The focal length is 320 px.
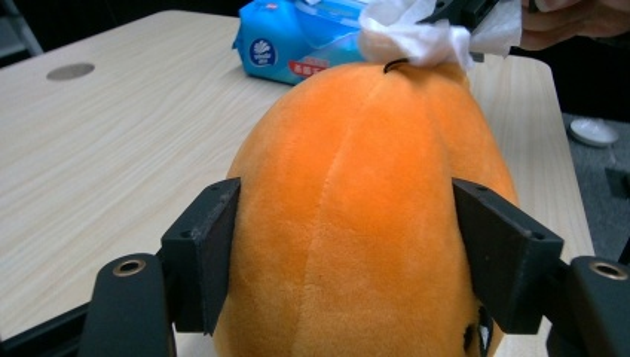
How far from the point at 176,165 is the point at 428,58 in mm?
204

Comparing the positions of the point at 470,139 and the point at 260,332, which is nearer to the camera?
the point at 260,332

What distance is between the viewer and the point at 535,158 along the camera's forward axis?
25.0 centimetres

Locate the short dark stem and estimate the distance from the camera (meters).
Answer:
(390, 64), 0.103 meters

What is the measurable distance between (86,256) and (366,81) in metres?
0.189

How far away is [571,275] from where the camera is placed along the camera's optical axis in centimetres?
6.0

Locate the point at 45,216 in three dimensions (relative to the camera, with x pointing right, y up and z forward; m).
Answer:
(-0.177, -0.025, 0.209)

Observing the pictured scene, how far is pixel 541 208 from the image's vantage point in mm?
211

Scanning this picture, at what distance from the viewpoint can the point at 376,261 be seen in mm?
72

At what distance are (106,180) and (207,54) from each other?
0.773 feet

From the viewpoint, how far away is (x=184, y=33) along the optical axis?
468 millimetres

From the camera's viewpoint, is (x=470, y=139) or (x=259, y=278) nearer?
(x=259, y=278)

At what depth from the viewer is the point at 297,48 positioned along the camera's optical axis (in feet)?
1.002

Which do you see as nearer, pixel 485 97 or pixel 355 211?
pixel 355 211

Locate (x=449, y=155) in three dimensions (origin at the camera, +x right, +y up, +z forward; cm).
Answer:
(4.0, 0.7, 9.6)

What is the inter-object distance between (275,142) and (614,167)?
158.4cm

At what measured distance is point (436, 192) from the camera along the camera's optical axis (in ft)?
0.266

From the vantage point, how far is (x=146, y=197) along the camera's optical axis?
222mm
